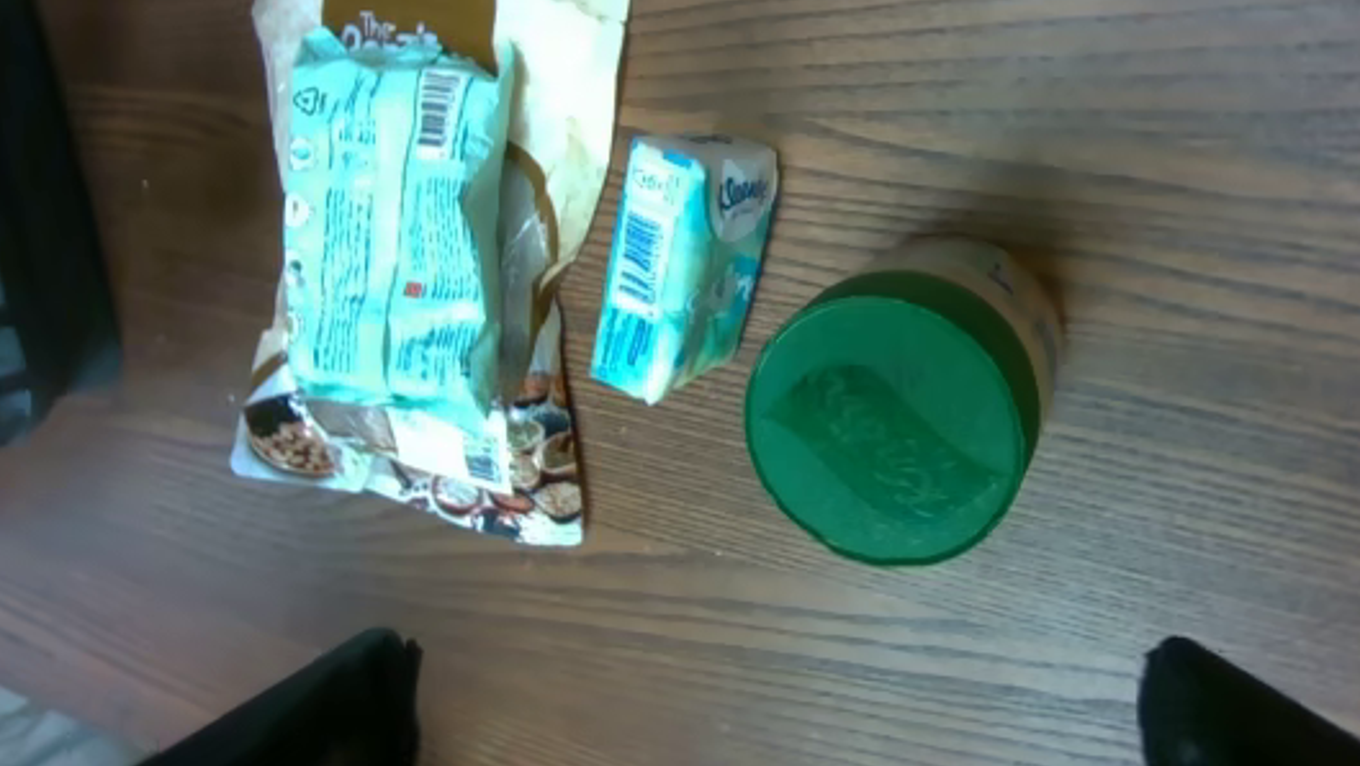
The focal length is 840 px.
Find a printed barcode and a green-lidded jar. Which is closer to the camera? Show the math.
Printed barcode: at (438, 80), depth ≈ 26.4 cm
Green-lidded jar: at (901, 384), depth ≈ 18.0 cm
Compare the depths: 18.0 < 26.4
Closer: green-lidded jar
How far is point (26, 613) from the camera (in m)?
0.553
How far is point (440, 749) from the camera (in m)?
0.424
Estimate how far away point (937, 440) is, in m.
0.181
